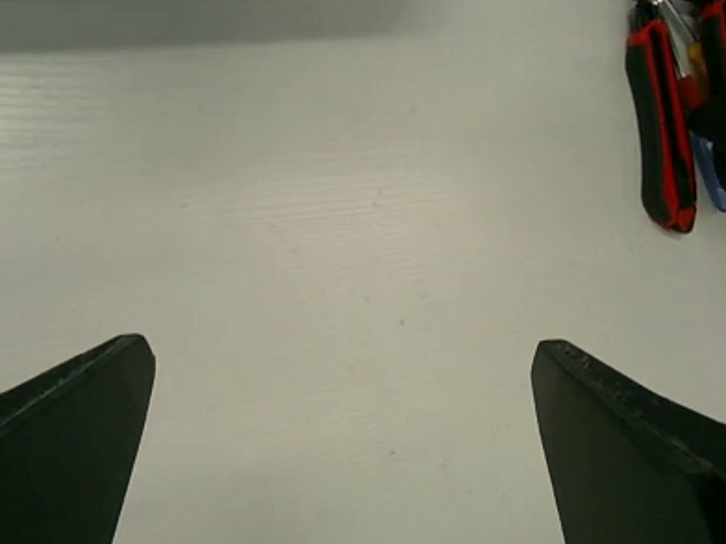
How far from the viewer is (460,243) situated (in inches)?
16.85

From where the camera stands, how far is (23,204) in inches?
12.91

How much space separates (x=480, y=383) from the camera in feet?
1.41

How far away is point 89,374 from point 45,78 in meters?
0.26

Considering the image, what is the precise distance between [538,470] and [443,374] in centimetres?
9.3

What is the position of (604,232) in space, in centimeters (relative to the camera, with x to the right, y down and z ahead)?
(16.0, -2.6, 47.7)

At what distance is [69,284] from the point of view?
33.5 centimetres

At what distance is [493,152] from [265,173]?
0.15 meters

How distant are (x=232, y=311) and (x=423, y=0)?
21.2 centimetres

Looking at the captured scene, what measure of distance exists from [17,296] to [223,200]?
4.17 inches

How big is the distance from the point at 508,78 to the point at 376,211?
126mm

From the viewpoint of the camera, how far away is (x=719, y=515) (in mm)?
72

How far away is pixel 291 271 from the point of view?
38.2 cm

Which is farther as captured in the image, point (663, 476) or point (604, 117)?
point (604, 117)

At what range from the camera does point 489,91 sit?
17.31 inches

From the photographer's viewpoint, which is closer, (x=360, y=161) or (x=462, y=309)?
(x=360, y=161)

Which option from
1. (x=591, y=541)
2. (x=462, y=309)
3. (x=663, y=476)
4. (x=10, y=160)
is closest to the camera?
(x=663, y=476)

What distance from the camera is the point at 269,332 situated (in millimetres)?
376

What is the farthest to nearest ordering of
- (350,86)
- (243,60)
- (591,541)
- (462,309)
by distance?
(462,309) > (350,86) > (243,60) > (591,541)

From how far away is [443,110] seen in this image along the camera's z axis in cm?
42.5

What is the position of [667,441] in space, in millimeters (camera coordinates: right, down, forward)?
(38, 21, 89)

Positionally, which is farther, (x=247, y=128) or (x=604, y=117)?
(x=604, y=117)

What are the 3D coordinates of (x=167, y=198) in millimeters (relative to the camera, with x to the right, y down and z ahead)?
(-96, -36, 356)
